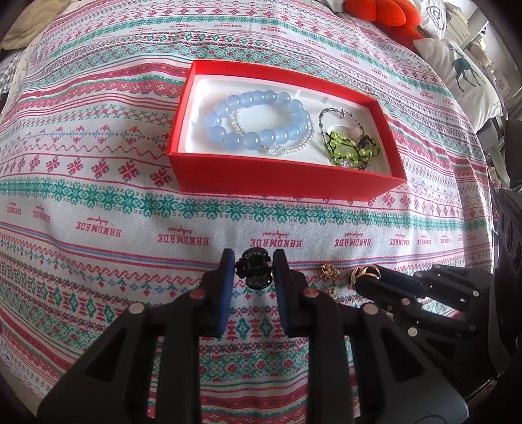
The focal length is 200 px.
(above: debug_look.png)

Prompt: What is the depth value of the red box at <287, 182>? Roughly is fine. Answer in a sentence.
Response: From the lens, the red box at <287, 182> is about 134 millimetres away.

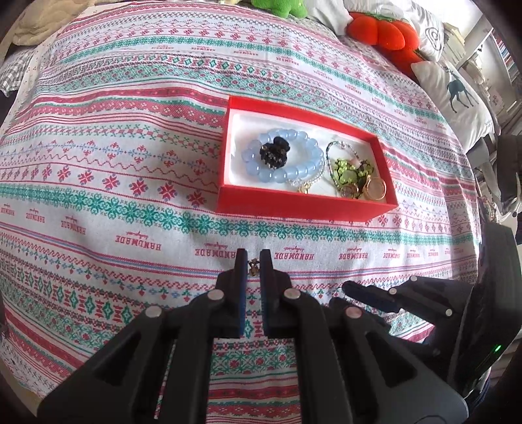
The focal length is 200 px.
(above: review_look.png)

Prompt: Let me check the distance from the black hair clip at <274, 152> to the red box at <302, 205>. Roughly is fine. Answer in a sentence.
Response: The actual distance between the black hair clip at <274, 152> and the red box at <302, 205> is close to 48 millimetres.

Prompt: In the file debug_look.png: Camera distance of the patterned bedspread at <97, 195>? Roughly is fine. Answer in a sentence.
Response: Looking through the camera, the patterned bedspread at <97, 195> is about 122 millimetres away.

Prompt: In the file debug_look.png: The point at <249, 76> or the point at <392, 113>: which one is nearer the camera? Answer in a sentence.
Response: Measured from the camera, the closer of the point at <249, 76> and the point at <392, 113> is the point at <249, 76>.

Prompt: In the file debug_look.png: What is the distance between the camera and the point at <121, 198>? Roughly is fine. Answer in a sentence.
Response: The camera is separated from the point at <121, 198> by 128 millimetres.

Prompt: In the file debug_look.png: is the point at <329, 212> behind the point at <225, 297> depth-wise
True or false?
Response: true

